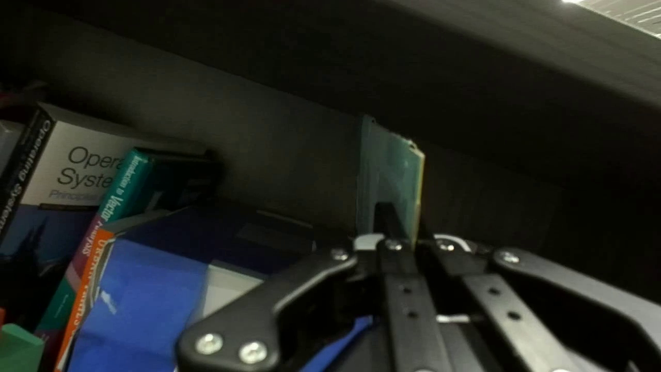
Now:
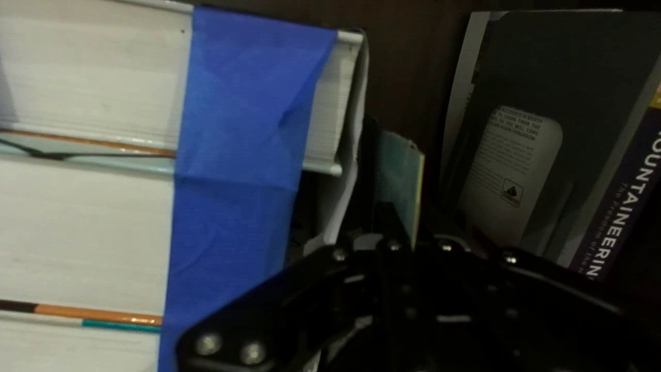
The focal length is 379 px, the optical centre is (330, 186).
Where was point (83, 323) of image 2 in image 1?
out of view
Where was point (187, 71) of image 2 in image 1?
hidden
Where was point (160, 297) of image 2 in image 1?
out of view
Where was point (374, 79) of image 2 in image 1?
hidden
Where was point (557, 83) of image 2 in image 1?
hidden
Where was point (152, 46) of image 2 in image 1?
hidden
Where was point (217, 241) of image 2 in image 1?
out of view
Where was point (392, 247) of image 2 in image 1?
on the gripper
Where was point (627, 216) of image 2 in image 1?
out of view
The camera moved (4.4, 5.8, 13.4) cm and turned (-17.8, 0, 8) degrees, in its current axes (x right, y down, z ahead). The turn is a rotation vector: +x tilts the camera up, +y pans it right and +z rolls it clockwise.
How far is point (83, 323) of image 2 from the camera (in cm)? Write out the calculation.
Match in image 1: out of view, so can't triangulate
Depth ≈ 16.9 cm
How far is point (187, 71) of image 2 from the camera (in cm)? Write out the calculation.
Match in image 1: hidden, so can't triangulate
Depth ≈ 14.0 cm
